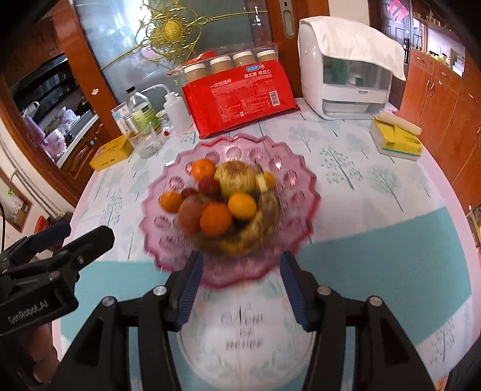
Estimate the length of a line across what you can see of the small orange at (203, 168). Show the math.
Actual span ≈ 4.7 cm
Opposite edges: (190, 172), (215, 166)
Span in pixels = √((215 - 190)² + (172 - 166)²) = 26 px
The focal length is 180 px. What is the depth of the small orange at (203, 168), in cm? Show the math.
Distance = focal length · actual span / span in pixels = 180 · 4.7 / 26 = 32.5 cm
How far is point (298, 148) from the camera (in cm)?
38.6
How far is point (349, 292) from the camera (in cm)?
21.2
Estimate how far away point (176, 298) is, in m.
0.073
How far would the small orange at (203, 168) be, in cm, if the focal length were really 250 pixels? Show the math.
Distance = focal length · actual span / span in pixels = 250 · 4.7 / 26 = 45.2 cm
